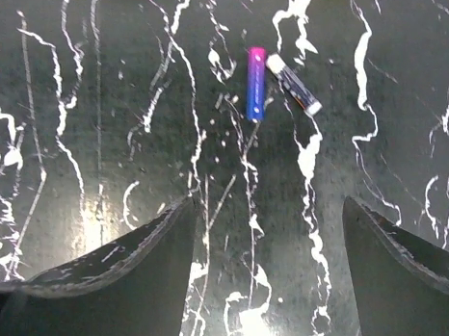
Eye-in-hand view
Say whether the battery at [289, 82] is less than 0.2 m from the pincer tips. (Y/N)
Y
